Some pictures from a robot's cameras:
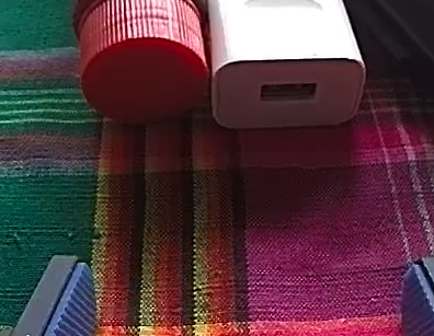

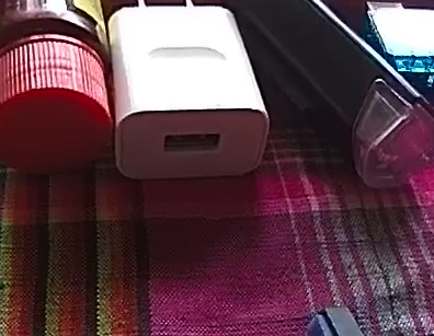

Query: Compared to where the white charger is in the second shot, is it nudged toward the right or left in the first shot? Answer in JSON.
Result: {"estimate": "right"}
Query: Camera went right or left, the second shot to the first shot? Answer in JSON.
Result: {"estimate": "left"}
